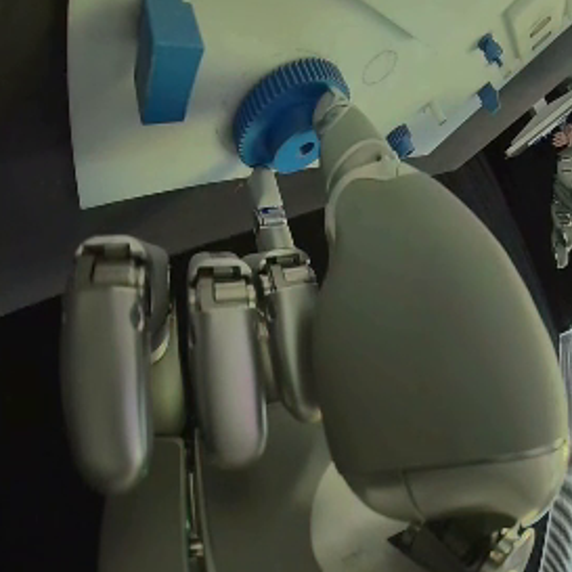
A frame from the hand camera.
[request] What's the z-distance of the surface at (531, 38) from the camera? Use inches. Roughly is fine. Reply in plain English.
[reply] Along the camera's viewing axis, the surface at (531, 38) is 5 in out.
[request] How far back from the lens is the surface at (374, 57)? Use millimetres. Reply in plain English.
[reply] The depth of the surface at (374, 57) is 120 mm.
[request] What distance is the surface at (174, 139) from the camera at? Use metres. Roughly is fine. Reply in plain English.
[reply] Seen from the camera, the surface at (174, 139) lies at a depth of 0.12 m.
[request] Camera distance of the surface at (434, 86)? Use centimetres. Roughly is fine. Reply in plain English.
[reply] From the viewpoint of this photo, the surface at (434, 86) is 17 cm away.
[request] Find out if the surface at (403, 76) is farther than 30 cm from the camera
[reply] No
